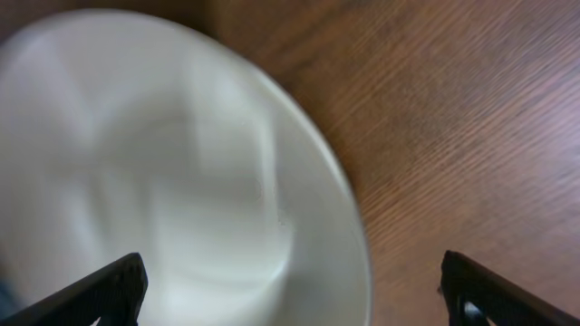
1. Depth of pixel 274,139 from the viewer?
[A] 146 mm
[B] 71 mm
[A]
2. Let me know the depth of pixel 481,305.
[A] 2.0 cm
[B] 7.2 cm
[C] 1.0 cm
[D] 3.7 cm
[B]
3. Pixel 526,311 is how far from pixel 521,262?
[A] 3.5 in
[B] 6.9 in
[A]
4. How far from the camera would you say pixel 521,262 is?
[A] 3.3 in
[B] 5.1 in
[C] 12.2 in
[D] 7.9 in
[B]
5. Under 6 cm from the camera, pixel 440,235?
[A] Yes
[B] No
[B]
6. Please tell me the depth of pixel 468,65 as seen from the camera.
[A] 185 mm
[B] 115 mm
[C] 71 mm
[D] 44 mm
[B]
